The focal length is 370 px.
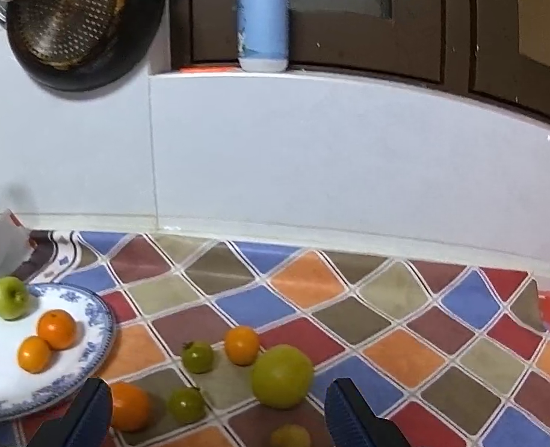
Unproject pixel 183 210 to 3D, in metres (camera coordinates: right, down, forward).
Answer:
(-0.117, -0.018, 0.471)

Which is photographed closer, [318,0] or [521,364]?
[521,364]

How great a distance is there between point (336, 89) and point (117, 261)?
1.154 feet

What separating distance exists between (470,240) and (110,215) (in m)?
0.49

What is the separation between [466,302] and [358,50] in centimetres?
34.7

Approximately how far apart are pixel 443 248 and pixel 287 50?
0.31 m

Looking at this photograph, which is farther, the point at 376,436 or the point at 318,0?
the point at 318,0

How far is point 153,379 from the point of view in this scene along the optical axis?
28.7cm

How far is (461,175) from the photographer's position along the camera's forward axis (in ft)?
1.40

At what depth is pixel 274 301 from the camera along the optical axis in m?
0.42

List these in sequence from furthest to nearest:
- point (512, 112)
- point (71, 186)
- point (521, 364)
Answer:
point (71, 186) → point (512, 112) → point (521, 364)

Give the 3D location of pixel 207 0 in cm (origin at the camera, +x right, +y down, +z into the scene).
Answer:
(-7.6, -30.4, 42.9)

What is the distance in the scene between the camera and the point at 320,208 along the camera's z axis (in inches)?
18.02

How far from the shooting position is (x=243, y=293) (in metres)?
0.43

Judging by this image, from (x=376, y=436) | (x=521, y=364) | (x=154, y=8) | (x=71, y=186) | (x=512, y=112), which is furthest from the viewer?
(x=71, y=186)

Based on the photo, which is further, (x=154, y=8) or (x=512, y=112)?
(x=512, y=112)

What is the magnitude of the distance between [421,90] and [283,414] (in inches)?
15.32

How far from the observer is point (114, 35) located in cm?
35.1

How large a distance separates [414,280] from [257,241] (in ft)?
0.66

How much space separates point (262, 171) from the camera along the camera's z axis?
446 millimetres

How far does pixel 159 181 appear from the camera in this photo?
1.503ft

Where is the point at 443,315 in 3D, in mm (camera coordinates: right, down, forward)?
(208, 103, 411)

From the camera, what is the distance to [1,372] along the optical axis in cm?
25.6
